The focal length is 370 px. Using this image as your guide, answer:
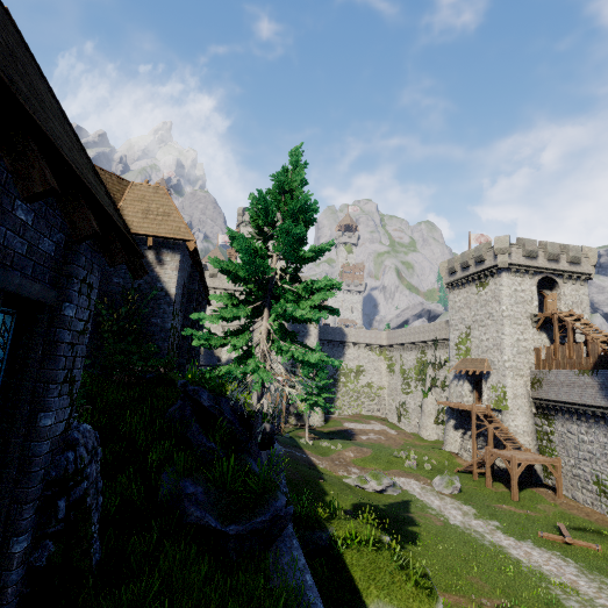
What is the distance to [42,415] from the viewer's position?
4.87 meters

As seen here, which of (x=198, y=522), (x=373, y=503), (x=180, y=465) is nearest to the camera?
(x=198, y=522)

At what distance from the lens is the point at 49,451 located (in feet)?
16.6

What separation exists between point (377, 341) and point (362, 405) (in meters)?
12.0

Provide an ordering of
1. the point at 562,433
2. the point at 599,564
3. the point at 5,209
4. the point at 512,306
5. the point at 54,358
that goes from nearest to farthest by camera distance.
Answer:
1. the point at 5,209
2. the point at 54,358
3. the point at 599,564
4. the point at 562,433
5. the point at 512,306

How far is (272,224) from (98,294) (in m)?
8.30

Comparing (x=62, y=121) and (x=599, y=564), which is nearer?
(x=62, y=121)

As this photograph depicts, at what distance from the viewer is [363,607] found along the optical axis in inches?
377

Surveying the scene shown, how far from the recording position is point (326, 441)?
44.1 metres

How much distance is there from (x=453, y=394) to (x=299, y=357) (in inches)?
1592

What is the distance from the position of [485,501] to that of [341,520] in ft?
69.7

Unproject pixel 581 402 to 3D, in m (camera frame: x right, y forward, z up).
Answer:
(21.14, 29.64, -7.49)

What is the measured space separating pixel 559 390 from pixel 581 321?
6.49 m

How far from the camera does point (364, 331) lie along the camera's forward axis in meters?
70.9

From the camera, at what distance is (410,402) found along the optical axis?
60.9 metres

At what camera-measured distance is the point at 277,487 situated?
844 centimetres

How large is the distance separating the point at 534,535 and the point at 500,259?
961 inches

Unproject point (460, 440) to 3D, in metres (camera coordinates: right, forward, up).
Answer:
(17.51, 43.11, -15.18)

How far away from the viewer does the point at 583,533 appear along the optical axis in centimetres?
2342

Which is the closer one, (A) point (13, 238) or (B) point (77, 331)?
(A) point (13, 238)

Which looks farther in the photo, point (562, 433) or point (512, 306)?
point (512, 306)

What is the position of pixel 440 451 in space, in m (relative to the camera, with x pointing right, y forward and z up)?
(14.94, 42.42, -16.24)

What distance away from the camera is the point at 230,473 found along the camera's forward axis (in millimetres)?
8055
